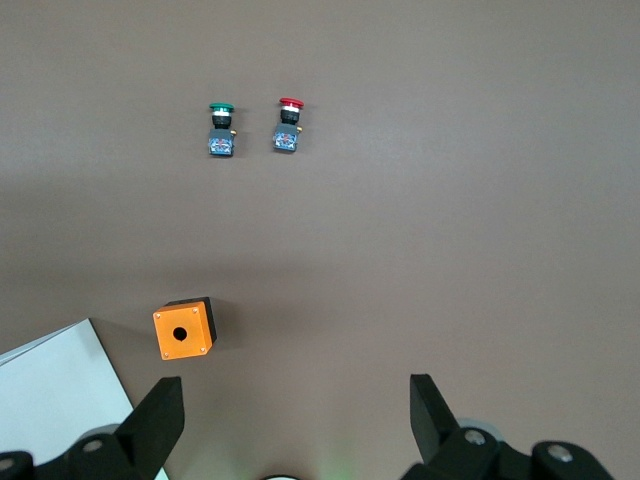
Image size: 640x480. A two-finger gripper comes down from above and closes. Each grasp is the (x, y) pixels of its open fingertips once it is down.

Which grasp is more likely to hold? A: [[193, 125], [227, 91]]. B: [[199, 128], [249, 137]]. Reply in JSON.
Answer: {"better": "B", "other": "slips"}

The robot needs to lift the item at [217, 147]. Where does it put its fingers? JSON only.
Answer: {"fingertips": [[206, 130], [242, 131]]}

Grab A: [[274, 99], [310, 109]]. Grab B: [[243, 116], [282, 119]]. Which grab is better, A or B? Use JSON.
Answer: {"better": "A", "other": "finger_hits_object"}

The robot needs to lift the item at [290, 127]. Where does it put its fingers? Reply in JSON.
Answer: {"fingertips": [[272, 123], [306, 129]]}

